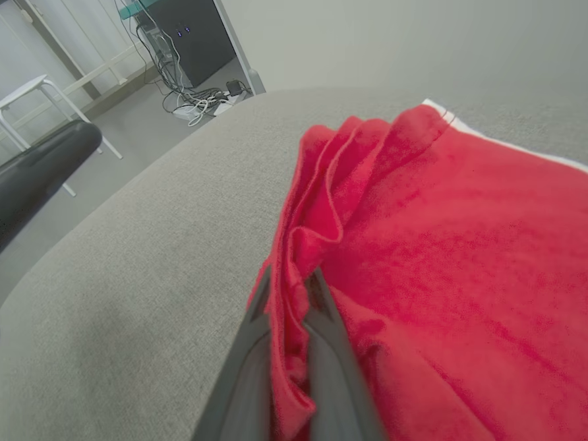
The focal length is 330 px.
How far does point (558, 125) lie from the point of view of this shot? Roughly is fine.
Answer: approximately 23 cm
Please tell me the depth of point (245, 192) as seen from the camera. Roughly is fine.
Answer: approximately 29 cm
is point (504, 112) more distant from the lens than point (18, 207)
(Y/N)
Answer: Y
